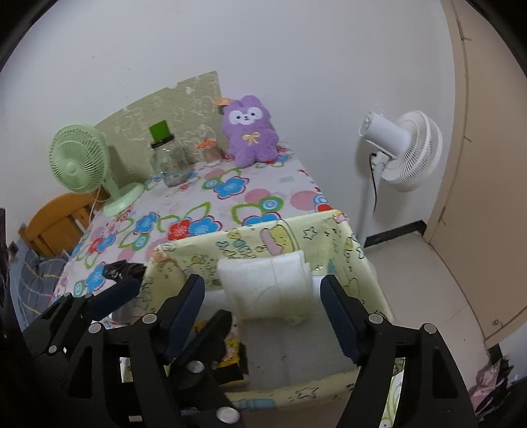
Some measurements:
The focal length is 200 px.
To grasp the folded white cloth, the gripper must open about 8.5 cm.
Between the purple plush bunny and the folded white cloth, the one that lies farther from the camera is the purple plush bunny.
